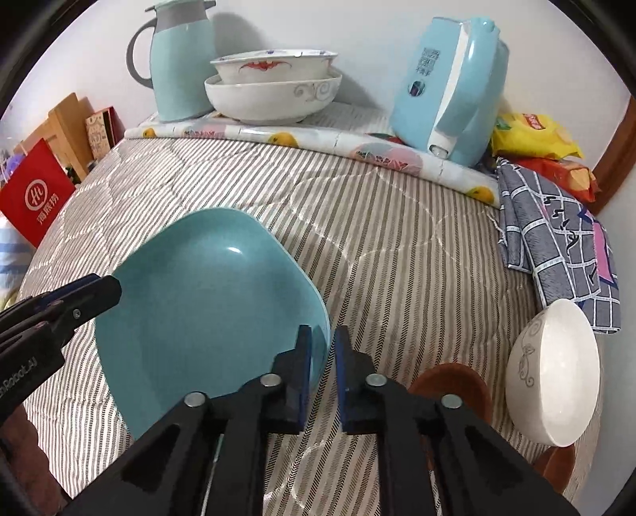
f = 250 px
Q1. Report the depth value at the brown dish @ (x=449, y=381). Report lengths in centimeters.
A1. about 13.4 centimeters

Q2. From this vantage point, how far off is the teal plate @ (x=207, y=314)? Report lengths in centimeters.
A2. about 14.9 centimeters

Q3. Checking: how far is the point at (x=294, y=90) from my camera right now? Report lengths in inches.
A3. about 8.6 inches

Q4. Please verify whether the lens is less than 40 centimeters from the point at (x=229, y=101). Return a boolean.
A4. true

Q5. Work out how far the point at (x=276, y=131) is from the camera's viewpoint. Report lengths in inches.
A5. about 10.0 inches

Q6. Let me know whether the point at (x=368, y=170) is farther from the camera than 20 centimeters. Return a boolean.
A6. true

